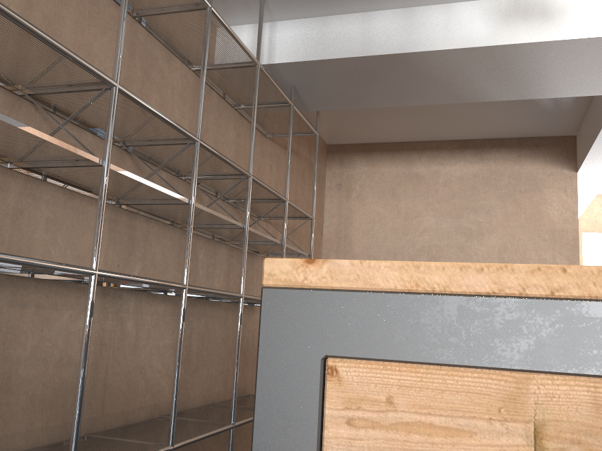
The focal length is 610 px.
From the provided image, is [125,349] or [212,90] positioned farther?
[212,90]

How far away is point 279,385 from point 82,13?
7.04ft

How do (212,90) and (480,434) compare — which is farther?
(212,90)

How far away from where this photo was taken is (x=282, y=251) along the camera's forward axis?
3.37 m

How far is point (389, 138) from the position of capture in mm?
5490

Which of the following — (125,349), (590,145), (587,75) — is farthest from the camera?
(590,145)

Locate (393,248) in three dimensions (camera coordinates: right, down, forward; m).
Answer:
(0.82, 0.20, 5.41)

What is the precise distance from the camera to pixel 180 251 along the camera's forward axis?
300 cm

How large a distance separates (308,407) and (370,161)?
5226mm

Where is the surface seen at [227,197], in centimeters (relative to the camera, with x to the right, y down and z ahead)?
(-42, -16, 347)

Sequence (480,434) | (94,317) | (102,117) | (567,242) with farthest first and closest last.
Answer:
(567,242), (94,317), (102,117), (480,434)

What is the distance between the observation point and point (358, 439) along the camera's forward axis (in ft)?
1.52

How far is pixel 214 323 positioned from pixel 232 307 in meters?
0.25

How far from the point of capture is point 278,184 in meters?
4.42

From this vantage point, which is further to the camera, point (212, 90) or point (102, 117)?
point (212, 90)

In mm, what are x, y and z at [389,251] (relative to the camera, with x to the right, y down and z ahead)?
(788, 228, 5422)

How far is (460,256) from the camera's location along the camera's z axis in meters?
5.24

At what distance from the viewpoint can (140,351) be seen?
266 centimetres

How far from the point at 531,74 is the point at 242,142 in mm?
1693

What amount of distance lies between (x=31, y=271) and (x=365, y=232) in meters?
3.97

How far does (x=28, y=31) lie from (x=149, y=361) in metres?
1.66

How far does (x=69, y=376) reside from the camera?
2.20 meters

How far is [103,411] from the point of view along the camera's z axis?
240 centimetres
